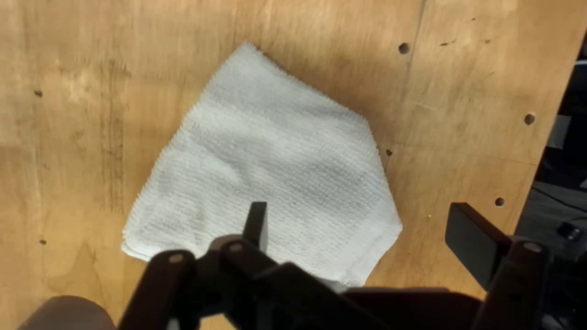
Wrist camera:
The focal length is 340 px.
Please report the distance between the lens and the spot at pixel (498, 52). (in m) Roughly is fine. 0.29 m
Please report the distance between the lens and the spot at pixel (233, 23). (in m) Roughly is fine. 0.27 m
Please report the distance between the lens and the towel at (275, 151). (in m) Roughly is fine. 0.29 m
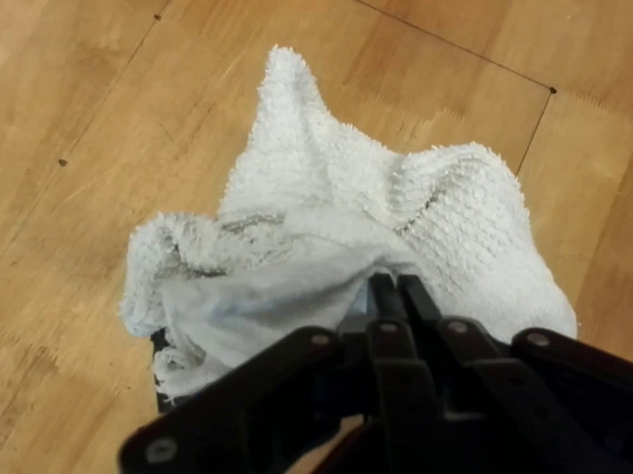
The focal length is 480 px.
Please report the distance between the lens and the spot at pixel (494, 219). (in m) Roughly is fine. 0.19 m
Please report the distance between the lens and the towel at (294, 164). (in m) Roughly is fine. 0.20 m
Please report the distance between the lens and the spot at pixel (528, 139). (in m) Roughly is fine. 0.38 m
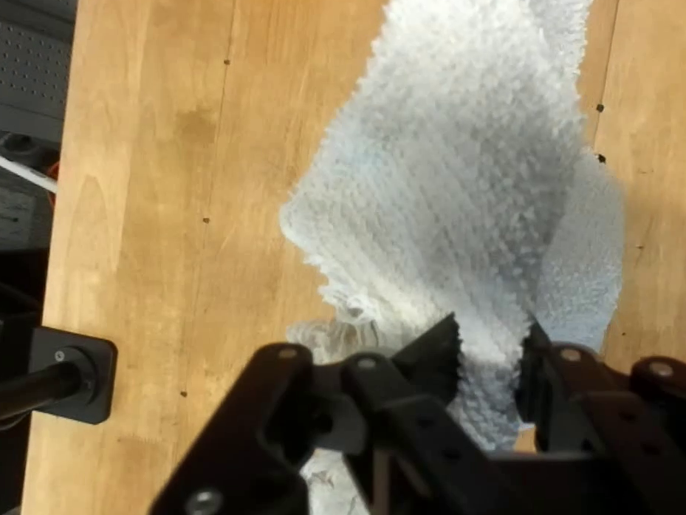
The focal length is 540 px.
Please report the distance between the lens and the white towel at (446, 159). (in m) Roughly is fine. 0.16 m
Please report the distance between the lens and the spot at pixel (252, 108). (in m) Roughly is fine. 0.46 m
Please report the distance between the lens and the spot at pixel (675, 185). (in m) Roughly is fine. 0.38 m
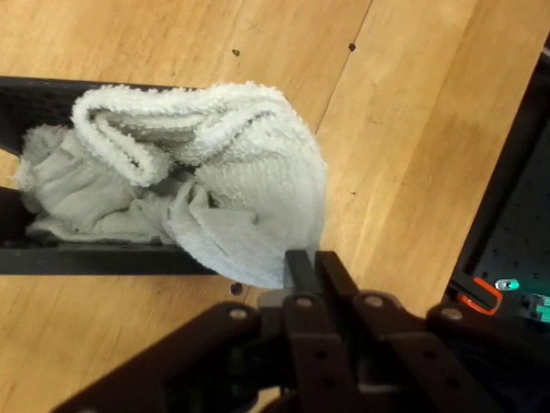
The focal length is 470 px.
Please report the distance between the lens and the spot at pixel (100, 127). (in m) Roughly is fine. 0.18 m
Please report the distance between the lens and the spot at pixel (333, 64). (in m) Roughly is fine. 0.36 m
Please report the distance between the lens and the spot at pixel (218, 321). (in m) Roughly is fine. 0.11 m
